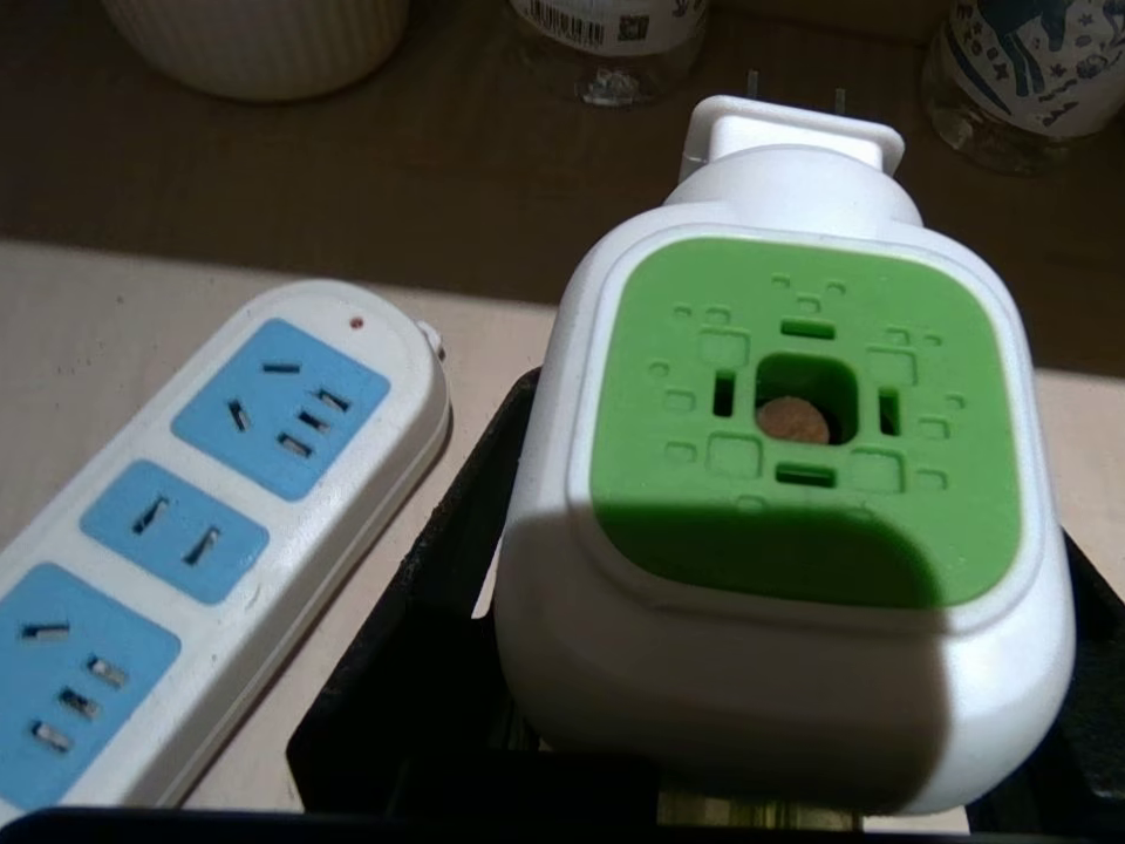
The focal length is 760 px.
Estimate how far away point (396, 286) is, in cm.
21.4
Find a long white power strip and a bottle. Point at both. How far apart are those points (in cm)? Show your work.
Long white power strip: at (102, 654), depth ≈ 13.7 cm
Bottle: at (607, 48), depth ≈ 23.4 cm
Difference in the image plane ≈ 18.1 cm
Depth difference = 23.4 − 13.7 = 9.7 cm
Straight-line distance = √(difference in the image plane² + depth difference²) = √(18.1² + 9.7²) = 20.5 cm
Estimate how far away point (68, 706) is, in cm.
13.4
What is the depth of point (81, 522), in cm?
14.6
